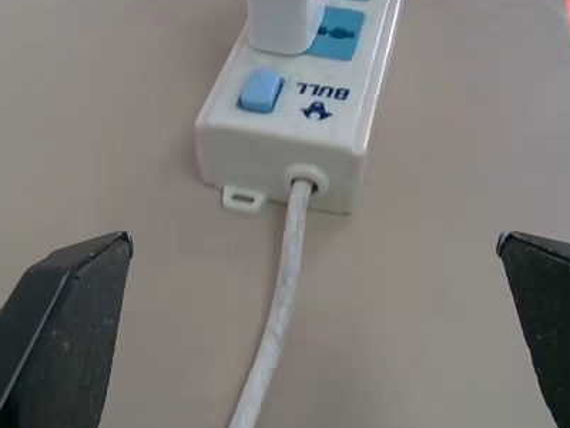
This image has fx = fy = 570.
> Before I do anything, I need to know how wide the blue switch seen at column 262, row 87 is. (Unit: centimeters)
My estimate is 1.2 centimeters.
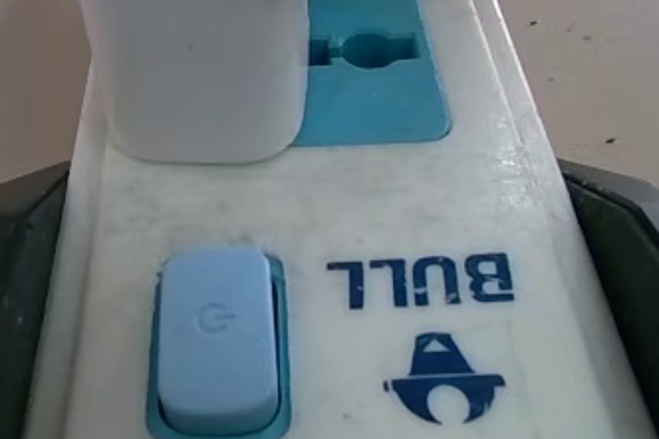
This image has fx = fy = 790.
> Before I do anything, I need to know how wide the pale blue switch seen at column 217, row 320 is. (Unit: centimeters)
My estimate is 1.1 centimeters.
